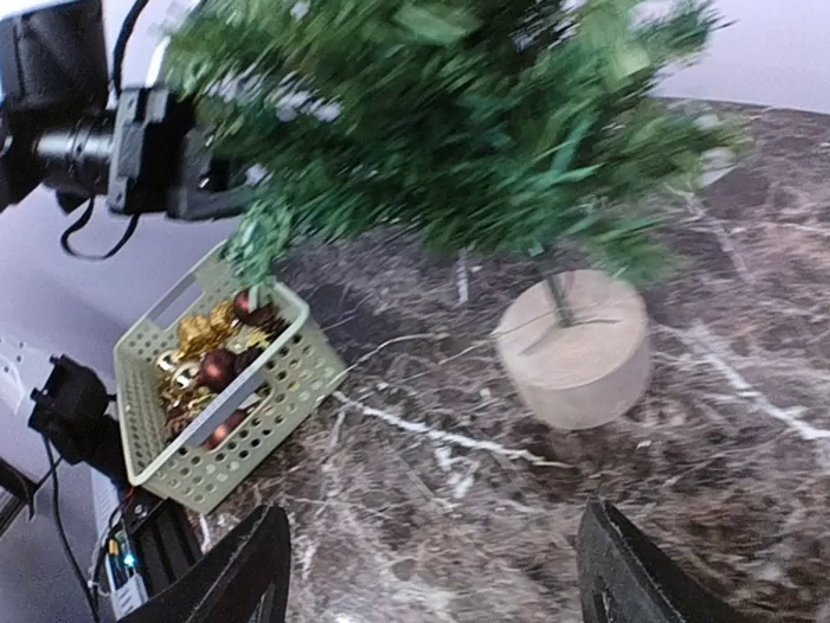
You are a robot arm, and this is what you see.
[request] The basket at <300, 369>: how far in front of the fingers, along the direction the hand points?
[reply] 24.9 centimeters.
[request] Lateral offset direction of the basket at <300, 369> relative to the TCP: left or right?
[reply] Left.
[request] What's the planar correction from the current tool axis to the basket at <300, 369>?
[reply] 10.9 centimeters to the left, 13.3 centimeters down.
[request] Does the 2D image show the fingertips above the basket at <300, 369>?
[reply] No.
